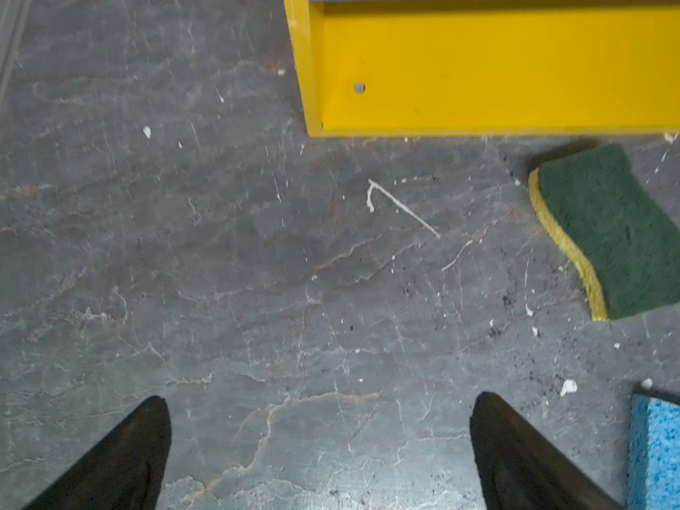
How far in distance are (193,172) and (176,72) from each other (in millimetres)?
98

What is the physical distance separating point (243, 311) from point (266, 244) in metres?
0.052

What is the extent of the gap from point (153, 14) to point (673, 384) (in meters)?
0.515

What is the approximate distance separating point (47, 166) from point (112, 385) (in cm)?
19.1

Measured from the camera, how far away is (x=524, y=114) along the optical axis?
28.2 centimetres

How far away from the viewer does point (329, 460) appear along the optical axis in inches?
9.96

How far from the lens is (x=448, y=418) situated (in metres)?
0.257

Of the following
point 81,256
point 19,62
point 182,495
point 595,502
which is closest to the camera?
point 595,502

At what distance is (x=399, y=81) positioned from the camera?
0.287 meters

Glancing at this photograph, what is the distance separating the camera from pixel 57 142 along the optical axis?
0.969 ft

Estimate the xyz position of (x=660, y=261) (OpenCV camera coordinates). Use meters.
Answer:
(0.217, 0.003, 0.251)

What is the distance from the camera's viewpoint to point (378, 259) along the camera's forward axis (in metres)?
0.275

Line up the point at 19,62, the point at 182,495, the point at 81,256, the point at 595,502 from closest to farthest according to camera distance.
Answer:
the point at 595,502, the point at 182,495, the point at 81,256, the point at 19,62

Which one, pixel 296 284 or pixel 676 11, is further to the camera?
pixel 676 11

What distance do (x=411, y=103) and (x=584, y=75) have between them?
0.467ft

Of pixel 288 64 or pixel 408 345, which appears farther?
pixel 288 64

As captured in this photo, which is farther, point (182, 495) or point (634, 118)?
point (634, 118)

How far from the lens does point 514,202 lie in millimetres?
282

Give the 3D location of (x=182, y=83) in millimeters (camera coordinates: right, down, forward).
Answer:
(-146, -149, 303)

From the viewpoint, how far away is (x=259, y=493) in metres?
0.250

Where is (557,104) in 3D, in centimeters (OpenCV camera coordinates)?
(17.5, -11.4, 28.3)

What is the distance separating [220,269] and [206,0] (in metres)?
0.252

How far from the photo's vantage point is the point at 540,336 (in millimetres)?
266
